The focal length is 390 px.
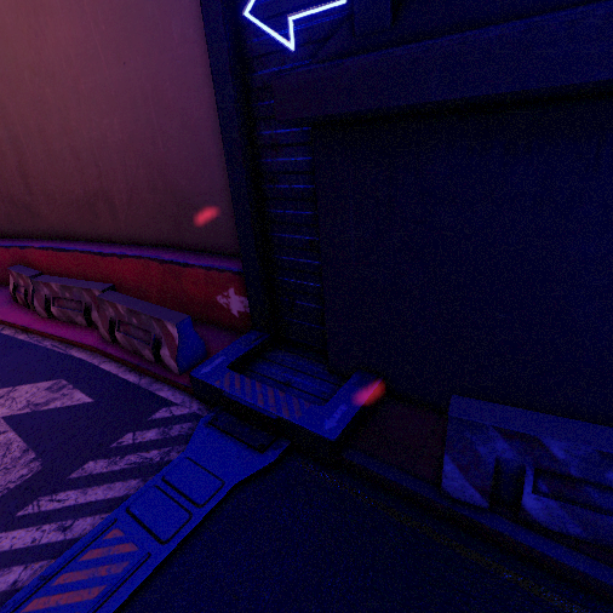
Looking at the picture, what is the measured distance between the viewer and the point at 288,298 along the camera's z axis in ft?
20.3

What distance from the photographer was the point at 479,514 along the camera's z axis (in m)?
3.79

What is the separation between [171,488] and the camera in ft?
14.2

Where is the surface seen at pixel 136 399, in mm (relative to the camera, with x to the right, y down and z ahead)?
(-2675, 1438, 5917)

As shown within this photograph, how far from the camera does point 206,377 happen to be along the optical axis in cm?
555

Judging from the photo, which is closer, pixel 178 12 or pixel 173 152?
pixel 178 12

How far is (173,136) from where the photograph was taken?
6825 millimetres

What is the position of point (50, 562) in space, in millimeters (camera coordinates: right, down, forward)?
(-2541, 2524, 3736)

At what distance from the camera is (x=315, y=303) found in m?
5.91

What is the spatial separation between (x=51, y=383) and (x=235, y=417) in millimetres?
3717

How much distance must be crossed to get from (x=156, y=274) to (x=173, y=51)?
13.5ft

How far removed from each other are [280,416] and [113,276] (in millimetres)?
6115

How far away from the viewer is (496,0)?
10.4 feet

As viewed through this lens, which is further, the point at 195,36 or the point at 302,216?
the point at 195,36

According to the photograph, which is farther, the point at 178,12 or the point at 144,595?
the point at 178,12

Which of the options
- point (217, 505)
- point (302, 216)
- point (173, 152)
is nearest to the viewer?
point (217, 505)

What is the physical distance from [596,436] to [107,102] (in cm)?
901

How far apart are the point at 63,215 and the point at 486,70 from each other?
1004 centimetres

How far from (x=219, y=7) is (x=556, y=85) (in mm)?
3858

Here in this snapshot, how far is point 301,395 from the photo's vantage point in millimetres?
5430

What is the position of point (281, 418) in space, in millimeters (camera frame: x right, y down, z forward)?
(-319, 1343, 4730)

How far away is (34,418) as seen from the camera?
5661 millimetres

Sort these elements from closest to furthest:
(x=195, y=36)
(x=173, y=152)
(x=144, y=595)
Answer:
(x=144, y=595), (x=195, y=36), (x=173, y=152)
